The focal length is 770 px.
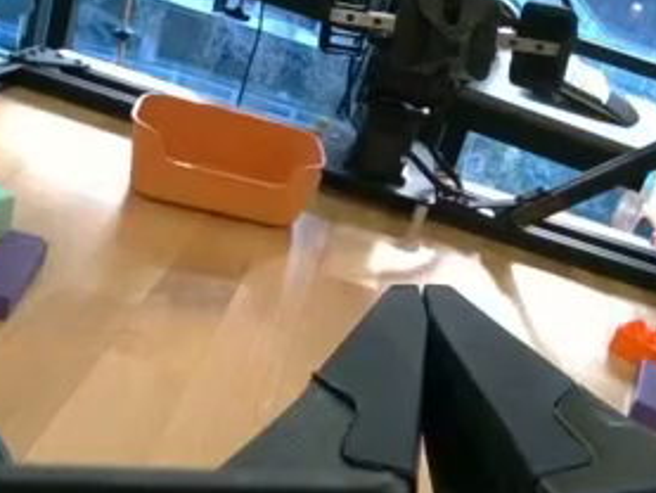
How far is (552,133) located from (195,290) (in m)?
0.75

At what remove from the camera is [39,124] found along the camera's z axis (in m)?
0.68

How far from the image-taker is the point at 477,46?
1.821 ft

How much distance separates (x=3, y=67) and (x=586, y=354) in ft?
1.94

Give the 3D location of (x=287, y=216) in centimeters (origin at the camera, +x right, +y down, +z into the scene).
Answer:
(-3.2, -2.5, 62.6)

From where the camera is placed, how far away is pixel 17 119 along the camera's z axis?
0.67 meters

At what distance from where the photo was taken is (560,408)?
0.227 ft

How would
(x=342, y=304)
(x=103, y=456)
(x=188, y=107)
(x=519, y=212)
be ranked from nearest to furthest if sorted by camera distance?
(x=103, y=456), (x=342, y=304), (x=188, y=107), (x=519, y=212)

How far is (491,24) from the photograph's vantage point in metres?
0.55

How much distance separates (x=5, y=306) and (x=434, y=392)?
1.242 ft

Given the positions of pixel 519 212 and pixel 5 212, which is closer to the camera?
pixel 5 212

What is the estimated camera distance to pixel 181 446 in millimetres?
369

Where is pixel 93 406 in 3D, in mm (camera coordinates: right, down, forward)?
(-112, 76, 377)

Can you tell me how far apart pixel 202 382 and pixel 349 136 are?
0.45 metres

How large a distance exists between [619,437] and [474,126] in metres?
1.09

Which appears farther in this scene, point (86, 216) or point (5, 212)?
point (86, 216)

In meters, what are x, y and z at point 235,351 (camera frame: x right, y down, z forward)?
(-0.053, 0.061, 0.455)

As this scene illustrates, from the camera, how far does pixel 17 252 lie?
1.486 ft

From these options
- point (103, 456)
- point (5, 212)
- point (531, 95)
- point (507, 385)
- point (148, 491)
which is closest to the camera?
point (148, 491)

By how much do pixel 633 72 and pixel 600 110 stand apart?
8.199 feet

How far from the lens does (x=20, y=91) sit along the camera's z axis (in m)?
0.74

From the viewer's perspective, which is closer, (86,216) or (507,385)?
(507,385)

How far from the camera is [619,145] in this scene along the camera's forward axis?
108.2cm
